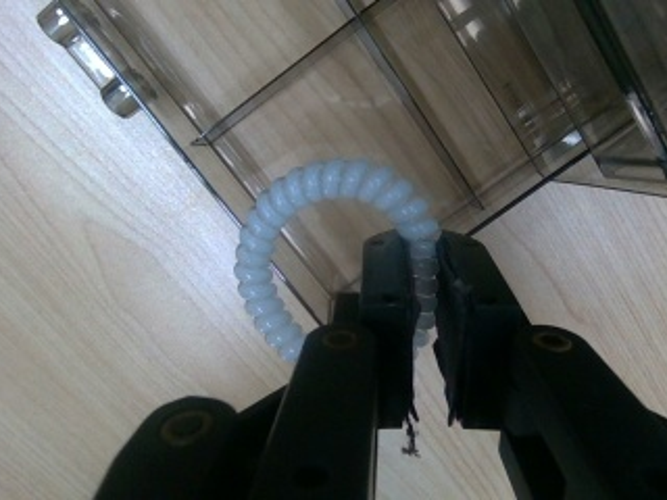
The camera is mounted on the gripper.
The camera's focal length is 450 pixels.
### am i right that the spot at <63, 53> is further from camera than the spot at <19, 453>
nope

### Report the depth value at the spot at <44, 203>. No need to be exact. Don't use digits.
seven inches

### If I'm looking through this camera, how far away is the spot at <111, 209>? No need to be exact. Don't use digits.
seven inches

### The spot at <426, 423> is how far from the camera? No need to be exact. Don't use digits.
eight inches

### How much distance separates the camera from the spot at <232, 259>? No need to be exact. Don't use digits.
seven inches

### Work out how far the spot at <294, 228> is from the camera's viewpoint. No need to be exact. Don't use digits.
seven inches

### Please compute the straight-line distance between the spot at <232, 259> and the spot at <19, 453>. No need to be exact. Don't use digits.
five inches

